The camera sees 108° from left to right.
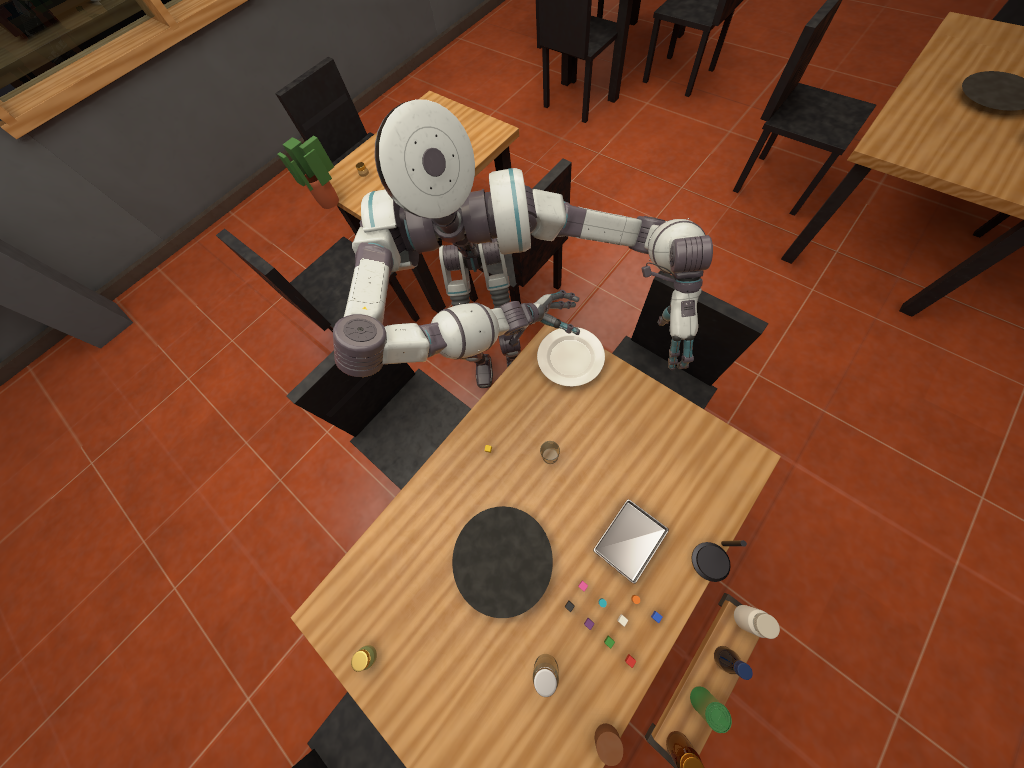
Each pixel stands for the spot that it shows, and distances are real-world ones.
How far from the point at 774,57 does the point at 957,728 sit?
455.1 cm

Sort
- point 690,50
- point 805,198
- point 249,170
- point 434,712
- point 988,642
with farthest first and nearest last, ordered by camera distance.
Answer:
1. point 690,50
2. point 249,170
3. point 805,198
4. point 988,642
5. point 434,712

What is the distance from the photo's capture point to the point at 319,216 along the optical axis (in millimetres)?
3017

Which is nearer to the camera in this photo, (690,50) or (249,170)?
(249,170)

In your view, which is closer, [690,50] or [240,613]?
[240,613]

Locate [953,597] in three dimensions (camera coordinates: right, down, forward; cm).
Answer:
(193.6, 93.6, 164.0)

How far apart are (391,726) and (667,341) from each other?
5.320 feet

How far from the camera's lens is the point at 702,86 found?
3168 millimetres

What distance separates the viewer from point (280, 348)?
8.332ft

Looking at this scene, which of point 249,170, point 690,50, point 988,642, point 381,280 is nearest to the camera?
point 381,280

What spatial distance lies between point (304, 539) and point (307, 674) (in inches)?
24.05

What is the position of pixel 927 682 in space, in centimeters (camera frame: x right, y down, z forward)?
(171.0, 122.8, 153.9)

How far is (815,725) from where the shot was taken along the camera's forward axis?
4.995ft

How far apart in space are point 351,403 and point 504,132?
1663 mm

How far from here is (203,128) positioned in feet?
9.109

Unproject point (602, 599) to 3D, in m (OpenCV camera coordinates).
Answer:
(0.270, 0.644, 1.118)

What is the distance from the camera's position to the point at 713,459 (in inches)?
49.76

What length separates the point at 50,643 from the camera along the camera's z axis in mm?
1945

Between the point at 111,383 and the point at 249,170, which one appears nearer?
the point at 111,383

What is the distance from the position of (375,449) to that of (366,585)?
604 millimetres

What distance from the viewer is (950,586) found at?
165.7 centimetres

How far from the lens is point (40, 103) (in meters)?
2.135

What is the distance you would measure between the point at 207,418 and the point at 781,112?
4033 mm
